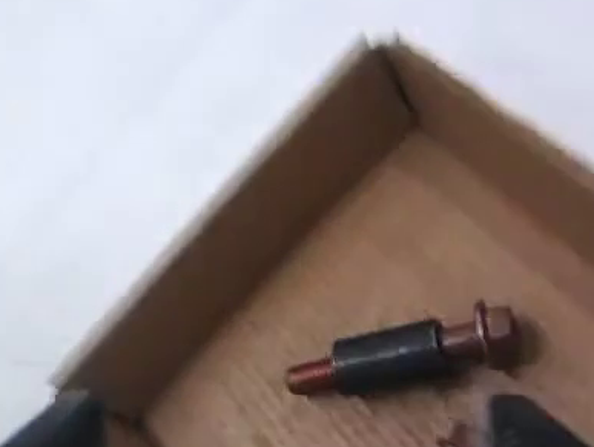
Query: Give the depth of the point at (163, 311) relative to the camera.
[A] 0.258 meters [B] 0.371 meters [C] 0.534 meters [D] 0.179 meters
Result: A
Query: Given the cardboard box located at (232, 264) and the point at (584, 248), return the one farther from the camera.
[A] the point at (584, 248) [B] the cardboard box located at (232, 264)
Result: B
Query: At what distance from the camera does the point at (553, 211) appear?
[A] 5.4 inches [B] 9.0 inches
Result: B
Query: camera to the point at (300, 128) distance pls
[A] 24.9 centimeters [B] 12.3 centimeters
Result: A
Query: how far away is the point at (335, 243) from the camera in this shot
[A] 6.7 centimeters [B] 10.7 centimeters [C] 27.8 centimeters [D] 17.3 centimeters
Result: C
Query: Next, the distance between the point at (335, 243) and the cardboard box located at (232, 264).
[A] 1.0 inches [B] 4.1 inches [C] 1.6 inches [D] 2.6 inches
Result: C
